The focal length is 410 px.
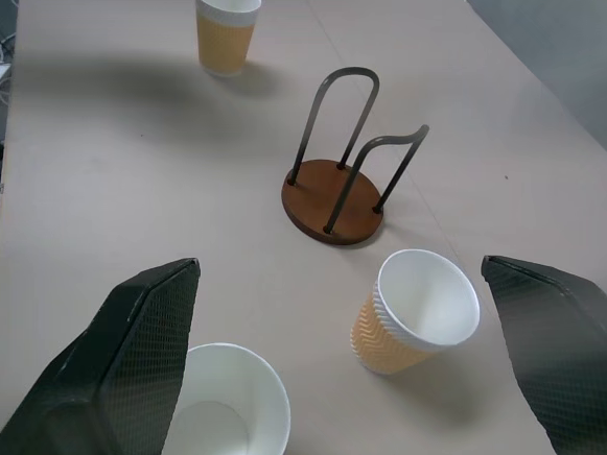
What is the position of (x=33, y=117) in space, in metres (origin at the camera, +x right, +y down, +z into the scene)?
(-0.255, -0.104, 0.387)

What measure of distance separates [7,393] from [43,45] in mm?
372

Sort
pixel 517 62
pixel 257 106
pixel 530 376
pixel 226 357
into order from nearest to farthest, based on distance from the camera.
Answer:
1. pixel 530 376
2. pixel 226 357
3. pixel 257 106
4. pixel 517 62

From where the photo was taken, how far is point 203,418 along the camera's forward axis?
269 millimetres

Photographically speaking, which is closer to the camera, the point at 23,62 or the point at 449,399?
the point at 449,399

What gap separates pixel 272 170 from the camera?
42.3 centimetres

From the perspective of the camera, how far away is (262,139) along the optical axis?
0.447 meters

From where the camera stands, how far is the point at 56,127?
0.387 meters

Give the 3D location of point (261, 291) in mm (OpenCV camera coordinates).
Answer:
(-34, 53, 338)

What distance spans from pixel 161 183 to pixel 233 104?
142 millimetres

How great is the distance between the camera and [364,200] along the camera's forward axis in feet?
1.384

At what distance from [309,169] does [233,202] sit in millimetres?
90

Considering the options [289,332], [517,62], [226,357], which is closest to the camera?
[226,357]

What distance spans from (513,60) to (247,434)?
81.1 cm

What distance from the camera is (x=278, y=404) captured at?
0.233 m

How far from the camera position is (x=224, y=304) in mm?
323

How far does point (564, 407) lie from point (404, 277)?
22.5cm

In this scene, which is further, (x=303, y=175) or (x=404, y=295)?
(x=303, y=175)

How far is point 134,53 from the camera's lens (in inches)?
18.74

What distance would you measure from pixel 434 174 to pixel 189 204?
0.283m

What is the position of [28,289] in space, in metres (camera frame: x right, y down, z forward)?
(-0.198, 0.045, 0.294)

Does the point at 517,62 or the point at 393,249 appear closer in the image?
the point at 393,249

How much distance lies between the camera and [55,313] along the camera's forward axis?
28.9cm
